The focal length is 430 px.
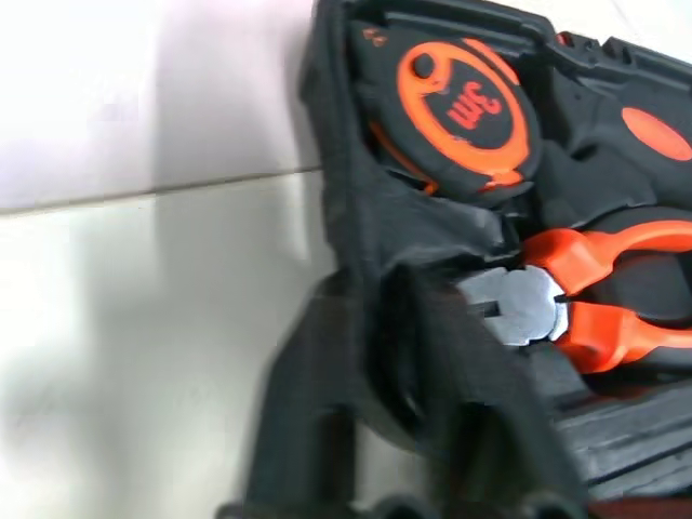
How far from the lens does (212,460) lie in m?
0.094

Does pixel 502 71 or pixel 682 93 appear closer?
pixel 502 71

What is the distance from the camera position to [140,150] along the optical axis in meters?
0.111

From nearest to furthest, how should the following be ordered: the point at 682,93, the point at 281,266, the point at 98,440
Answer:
the point at 98,440 < the point at 281,266 < the point at 682,93

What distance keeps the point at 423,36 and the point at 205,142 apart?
67mm

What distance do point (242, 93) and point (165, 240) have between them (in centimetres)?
5.4

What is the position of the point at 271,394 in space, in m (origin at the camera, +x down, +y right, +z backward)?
(0.020, -0.012, -0.066)

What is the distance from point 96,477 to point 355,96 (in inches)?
4.02

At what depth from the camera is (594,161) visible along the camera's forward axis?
0.437 ft

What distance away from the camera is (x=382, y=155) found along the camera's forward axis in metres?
0.106

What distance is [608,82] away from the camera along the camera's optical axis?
0.491ft

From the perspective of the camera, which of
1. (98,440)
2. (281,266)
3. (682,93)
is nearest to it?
(98,440)

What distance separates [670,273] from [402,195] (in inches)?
3.46

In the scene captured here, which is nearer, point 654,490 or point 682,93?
point 654,490

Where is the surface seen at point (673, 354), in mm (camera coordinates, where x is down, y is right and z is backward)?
(24, 86, -109)

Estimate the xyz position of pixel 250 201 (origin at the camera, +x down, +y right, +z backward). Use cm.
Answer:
(-1.7, -2.7, -11.8)

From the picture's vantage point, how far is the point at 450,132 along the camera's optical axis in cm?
10.5

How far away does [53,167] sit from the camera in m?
0.101

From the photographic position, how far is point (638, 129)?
0.145 metres

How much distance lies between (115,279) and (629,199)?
0.482 feet

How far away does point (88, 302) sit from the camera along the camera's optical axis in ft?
0.314

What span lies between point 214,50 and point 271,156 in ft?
0.135

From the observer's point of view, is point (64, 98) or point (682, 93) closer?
point (64, 98)
